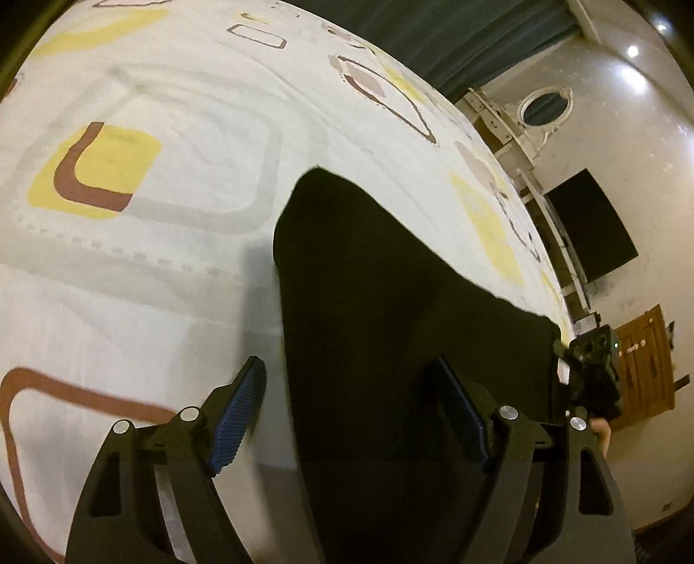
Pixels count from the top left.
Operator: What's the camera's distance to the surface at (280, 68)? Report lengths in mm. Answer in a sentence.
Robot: Looking through the camera, the surface at (280, 68) is about 251 millimeters away.
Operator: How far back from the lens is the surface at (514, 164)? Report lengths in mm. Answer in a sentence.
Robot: The surface at (514, 164) sits 1890 millimeters from the camera.
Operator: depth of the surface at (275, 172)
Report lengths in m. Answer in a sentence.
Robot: The surface at (275, 172) is at a depth of 0.172 meters.
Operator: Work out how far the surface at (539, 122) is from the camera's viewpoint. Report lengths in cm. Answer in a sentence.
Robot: The surface at (539, 122) is at a depth of 188.0 centimeters.
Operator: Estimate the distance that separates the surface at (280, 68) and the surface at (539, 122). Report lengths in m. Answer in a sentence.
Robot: The distance from the surface at (280, 68) to the surface at (539, 122) is 3.098 meters.
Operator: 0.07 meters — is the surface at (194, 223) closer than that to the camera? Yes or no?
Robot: no
